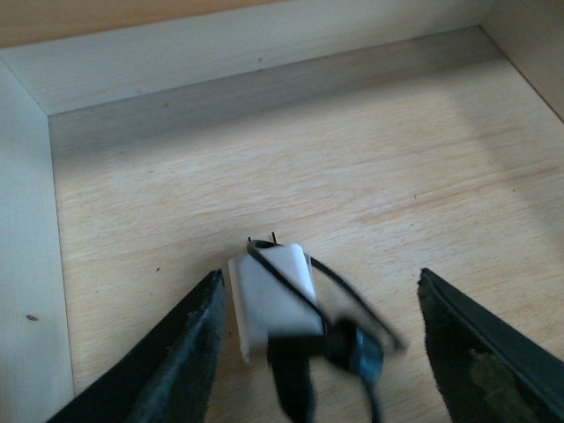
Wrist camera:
To grasp the open drawer at pixel x=397, y=175, the jaws have to slide right.
The forward offset of the open drawer at pixel x=397, y=175 from the gripper's fingertips along the tool axis is 140 millimeters.
